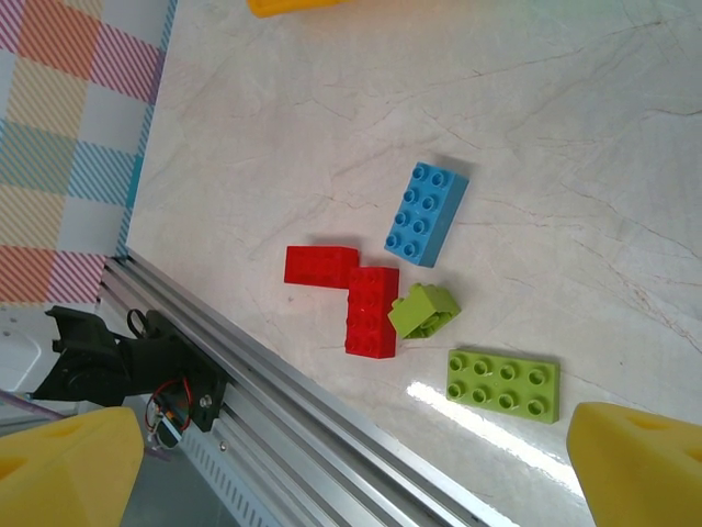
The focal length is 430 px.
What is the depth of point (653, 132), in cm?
21.5
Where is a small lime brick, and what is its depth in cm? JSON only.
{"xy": [425, 311], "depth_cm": 26.0}
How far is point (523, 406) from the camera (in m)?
0.236
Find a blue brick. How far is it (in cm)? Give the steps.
Position in the image: (427, 214)
Opposite edges: (408, 261), (443, 168)
Span in the image = sqrt((443 - 408)^2 + (261 - 168)^2) = 99 px
True span ≈ 6.2 cm
Distance = focal length * true span / span in the image = 430 * 6.2 / 99 = 26.9 cm
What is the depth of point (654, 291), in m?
0.209
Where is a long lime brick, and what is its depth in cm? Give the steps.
Position in the image: (504, 385)
Opposite edges: (448, 372), (559, 393)
Span in the image = sqrt((559 - 448)^2 + (393 - 372)^2) = 113 px
True span ≈ 6.3 cm
Distance = focal length * true span / span in the image = 430 * 6.3 / 113 = 24.0 cm
